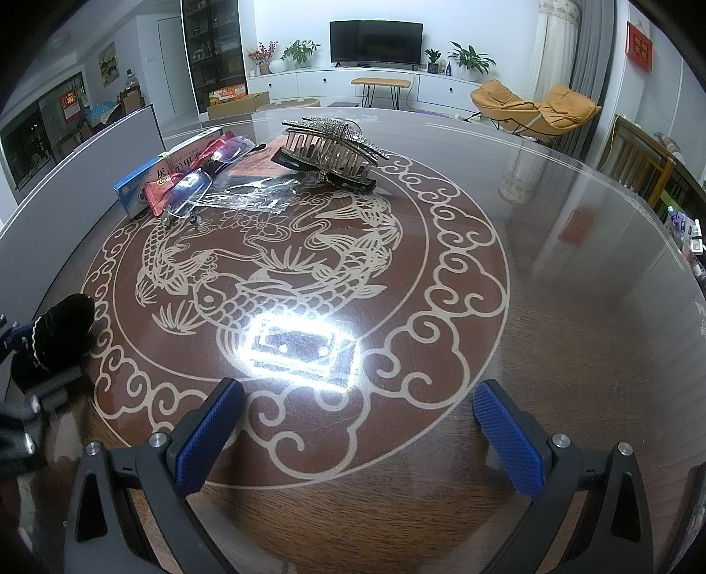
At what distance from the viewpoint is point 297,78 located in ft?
6.46

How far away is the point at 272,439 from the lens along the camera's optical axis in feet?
0.35

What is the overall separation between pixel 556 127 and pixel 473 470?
6.527 ft

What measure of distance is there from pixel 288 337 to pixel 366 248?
7.7 cm

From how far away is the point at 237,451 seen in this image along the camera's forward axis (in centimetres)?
10.2

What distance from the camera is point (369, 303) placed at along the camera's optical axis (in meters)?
0.15

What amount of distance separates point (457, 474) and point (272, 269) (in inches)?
5.99

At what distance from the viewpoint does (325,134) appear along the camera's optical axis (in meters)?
0.18

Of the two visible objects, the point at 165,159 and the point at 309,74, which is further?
the point at 309,74

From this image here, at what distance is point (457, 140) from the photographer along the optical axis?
11.97 inches

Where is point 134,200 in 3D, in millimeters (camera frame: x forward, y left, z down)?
(196, 228, -106)

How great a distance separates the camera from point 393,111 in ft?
1.26

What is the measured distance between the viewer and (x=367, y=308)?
5.78 inches

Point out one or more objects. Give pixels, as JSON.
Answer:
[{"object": "round glass-topped table", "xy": [552, 309]}]

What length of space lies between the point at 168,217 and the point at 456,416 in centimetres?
26.5

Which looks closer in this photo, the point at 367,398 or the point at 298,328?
the point at 367,398

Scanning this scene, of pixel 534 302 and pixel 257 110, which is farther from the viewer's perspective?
pixel 257 110

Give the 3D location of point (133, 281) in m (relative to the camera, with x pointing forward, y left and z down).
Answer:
(0.162, 0.175, -0.017)
